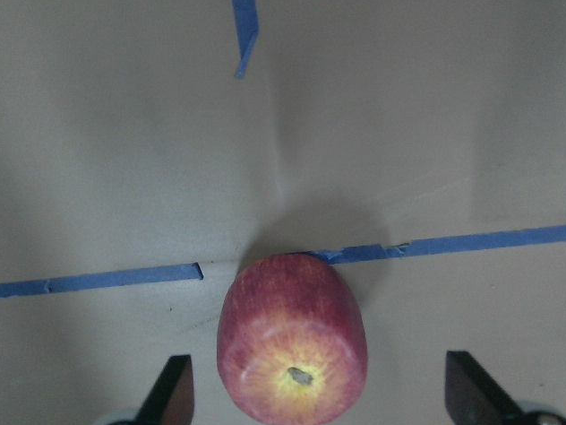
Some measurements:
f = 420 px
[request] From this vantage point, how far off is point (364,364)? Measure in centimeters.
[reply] 18.6 cm
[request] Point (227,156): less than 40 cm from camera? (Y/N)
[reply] Y
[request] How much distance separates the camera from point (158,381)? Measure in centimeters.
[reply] 12.7 cm
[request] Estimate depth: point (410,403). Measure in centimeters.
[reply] 26.5 cm
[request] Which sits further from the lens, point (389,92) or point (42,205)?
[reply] point (42,205)
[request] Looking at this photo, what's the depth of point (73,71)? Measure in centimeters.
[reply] 18.9 cm
